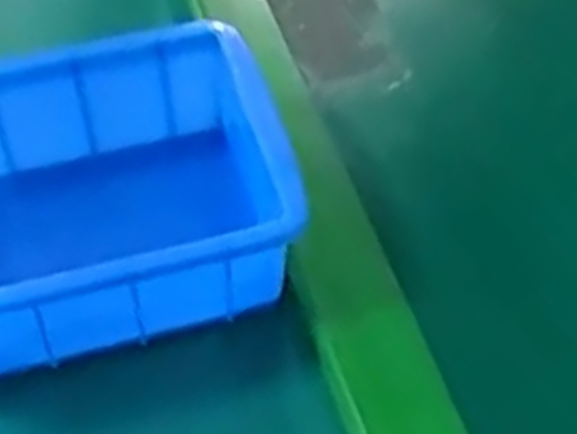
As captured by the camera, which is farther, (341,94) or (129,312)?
(341,94)

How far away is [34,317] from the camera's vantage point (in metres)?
0.331

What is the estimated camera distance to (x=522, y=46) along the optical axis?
51.2 cm

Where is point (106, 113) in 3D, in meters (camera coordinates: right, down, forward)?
(-0.065, -0.037, 0.400)

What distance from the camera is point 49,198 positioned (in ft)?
1.356

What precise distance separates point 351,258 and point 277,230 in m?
0.048

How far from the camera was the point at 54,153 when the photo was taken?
40.6 cm

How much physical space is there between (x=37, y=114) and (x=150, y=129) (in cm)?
4.1

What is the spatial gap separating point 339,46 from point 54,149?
0.119m

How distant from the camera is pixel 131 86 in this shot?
393mm

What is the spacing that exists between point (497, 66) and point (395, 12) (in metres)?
0.063

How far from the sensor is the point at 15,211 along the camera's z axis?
0.411 meters

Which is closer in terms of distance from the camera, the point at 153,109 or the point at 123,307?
the point at 123,307

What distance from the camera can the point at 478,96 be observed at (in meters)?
0.504

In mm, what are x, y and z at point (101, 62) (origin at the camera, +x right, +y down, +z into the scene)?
(-63, -52, 382)

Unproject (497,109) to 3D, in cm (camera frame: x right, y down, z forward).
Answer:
(9.5, -4.9, 50.6)

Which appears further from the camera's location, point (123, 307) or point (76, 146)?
point (76, 146)

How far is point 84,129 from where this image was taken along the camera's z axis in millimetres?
402

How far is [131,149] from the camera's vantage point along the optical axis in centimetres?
41.4

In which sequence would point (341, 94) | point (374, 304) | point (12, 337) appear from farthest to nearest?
point (341, 94) → point (374, 304) → point (12, 337)

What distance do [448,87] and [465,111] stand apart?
0.042ft

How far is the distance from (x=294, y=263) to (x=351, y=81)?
0.081 m

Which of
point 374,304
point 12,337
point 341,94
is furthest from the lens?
point 341,94
